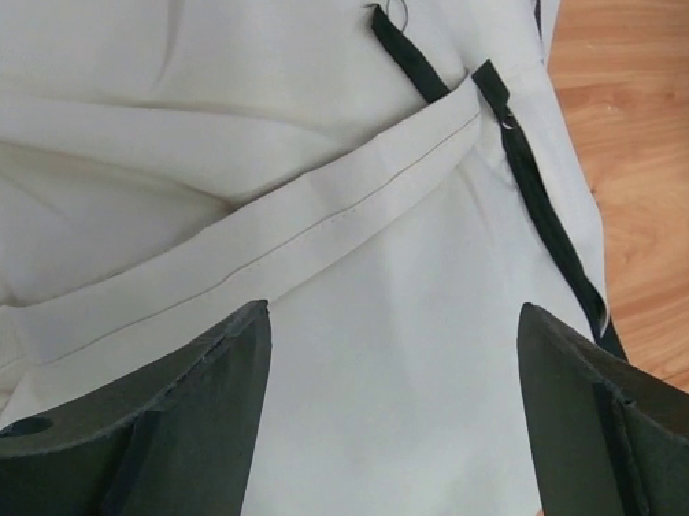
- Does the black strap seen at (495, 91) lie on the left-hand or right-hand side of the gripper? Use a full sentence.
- For alignment with the black strap seen at (495, 91), the direction of travel is right.
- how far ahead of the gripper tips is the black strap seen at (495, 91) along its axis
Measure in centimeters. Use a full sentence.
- Along the tool axis, the black strap seen at (495, 91) sits beyond the tool tip by 15.2 cm.
